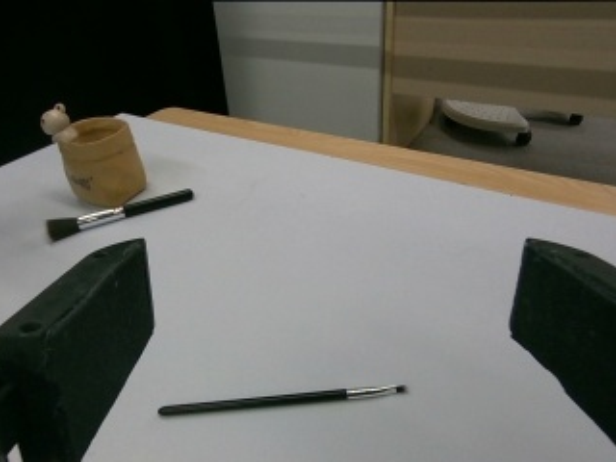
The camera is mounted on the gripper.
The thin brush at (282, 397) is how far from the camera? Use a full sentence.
In this image, the depth of the thin brush at (282, 397) is roughly 9.8 in.

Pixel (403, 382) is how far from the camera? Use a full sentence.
In this image, the depth of pixel (403, 382) is roughly 10.1 in.

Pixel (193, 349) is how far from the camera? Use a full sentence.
In this image, the depth of pixel (193, 349) is roughly 11.3 in.

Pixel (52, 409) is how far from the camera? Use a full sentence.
In this image, the depth of pixel (52, 409) is roughly 2.4 in.

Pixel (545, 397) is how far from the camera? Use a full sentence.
In this image, the depth of pixel (545, 397) is roughly 9.6 in.

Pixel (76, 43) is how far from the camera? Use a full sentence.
In this image, the depth of pixel (76, 43) is roughly 44.3 in.

